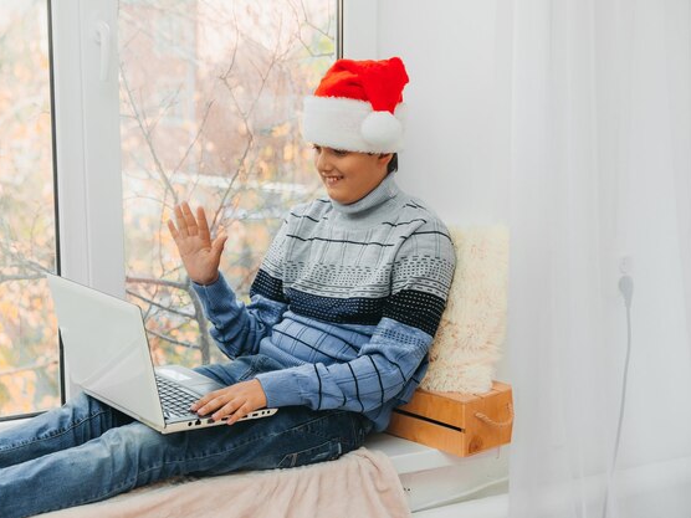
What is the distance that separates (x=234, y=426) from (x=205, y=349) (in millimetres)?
556

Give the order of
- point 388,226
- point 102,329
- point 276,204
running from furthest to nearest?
point 276,204 → point 388,226 → point 102,329

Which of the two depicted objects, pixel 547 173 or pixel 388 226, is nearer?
pixel 547 173

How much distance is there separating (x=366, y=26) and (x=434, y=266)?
78cm

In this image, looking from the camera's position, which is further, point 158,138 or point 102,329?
point 158,138

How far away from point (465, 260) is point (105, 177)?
0.76 metres

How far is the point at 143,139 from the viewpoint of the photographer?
1837 mm

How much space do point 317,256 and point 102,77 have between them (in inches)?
22.4

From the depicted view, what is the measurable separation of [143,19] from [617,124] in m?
1.00

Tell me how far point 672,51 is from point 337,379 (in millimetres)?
778

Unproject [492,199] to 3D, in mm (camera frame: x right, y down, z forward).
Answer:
(294, -119, 1725)

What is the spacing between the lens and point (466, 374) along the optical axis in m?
1.65

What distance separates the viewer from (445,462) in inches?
64.3

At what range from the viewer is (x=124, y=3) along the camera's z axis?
5.86 ft

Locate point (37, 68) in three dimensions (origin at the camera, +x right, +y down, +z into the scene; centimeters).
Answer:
(-62, -39, 173)

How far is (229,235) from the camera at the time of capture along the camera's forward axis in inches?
77.9

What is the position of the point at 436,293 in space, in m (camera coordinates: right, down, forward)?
(0.17, 0.06, 1.60)

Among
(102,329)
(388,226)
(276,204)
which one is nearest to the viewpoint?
(102,329)

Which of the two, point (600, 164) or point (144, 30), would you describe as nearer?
point (600, 164)

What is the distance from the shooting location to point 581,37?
1.37 metres

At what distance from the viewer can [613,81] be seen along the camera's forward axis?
1.40m

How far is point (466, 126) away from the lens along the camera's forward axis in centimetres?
181

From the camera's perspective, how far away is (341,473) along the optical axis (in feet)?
4.89
